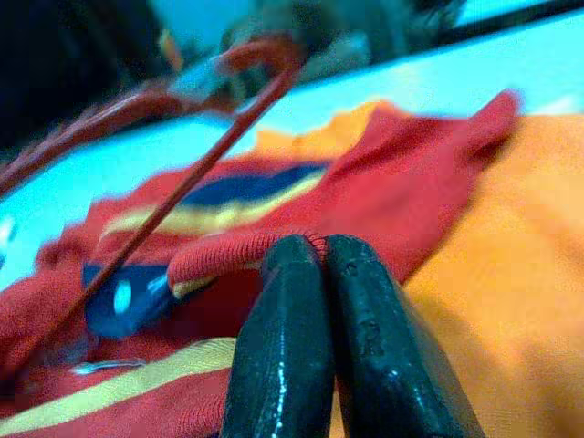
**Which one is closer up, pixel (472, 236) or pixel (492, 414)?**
Pixel (492, 414) is closer.

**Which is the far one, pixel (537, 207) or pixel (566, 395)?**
It would be pixel (537, 207).

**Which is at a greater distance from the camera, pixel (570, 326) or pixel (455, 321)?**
That would be pixel (455, 321).

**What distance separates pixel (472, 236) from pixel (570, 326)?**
It comes to 60 mm.

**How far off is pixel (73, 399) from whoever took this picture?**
The depth is 186 mm.

